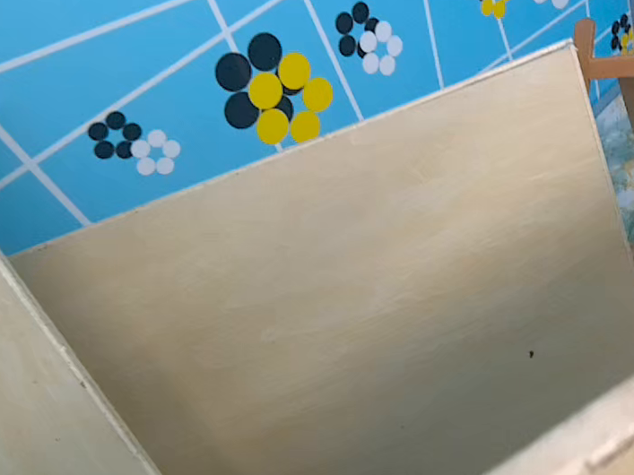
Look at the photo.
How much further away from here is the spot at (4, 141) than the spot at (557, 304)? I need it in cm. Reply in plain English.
Approximately 9.4 cm.
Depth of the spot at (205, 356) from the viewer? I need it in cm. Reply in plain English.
I'd estimate 49.7 cm.
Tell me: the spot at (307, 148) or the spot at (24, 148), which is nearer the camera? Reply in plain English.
Looks like the spot at (307, 148).
